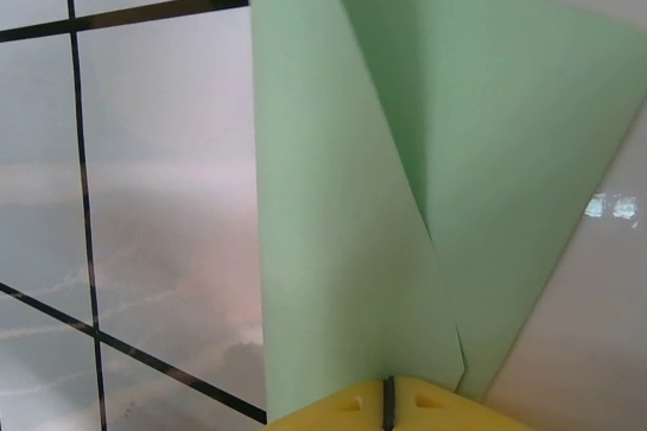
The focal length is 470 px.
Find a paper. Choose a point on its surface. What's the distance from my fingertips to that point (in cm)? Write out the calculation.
Where the fingertips would meet: at (389, 406), depth ≈ 9.3 cm
Paper: at (502, 96), depth ≈ 7.5 cm
Forward = object depth − fingertip depth = 7.5 − 9.3 = -1.8 cm
Right of the fingertips ≈ 1.8 cm
Down from the fingertips ≈ -5.6 cm
Straight-line distance = √(forward² + right² + down²) = √((-1.8)² + 1.8² + (-5.6)²) = 6.2 cm
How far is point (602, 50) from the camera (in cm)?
6.7
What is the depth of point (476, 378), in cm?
8.5
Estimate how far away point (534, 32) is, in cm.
7.1
